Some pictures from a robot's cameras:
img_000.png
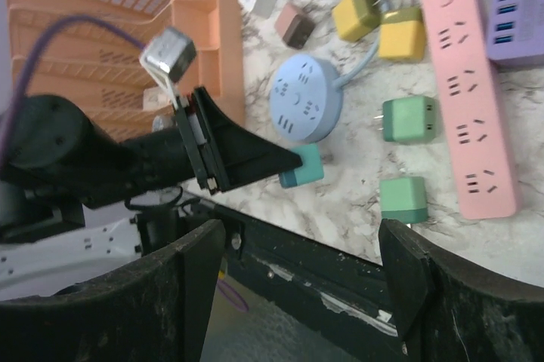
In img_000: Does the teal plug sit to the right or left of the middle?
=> Right
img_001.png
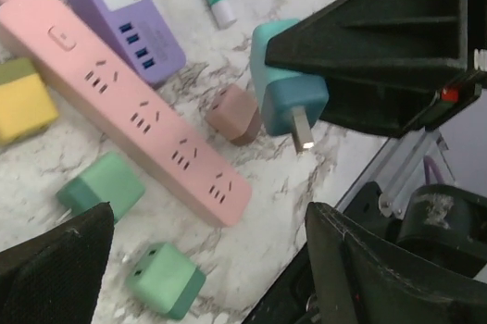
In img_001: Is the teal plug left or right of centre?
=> Left
